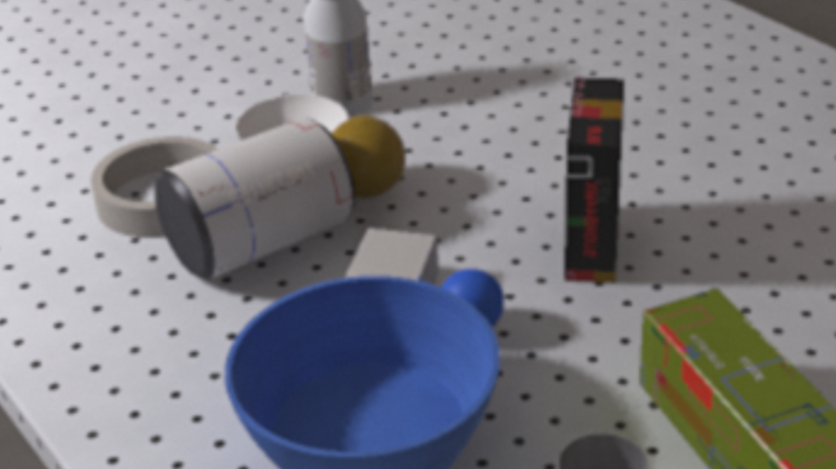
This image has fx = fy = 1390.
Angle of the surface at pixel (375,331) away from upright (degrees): 23°
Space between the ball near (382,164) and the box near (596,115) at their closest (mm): 115 mm
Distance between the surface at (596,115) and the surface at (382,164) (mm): 161 mm
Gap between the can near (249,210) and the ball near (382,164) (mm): 6 mm
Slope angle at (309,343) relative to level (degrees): 67°
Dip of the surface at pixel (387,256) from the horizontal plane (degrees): 0°
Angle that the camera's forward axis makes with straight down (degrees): 55°
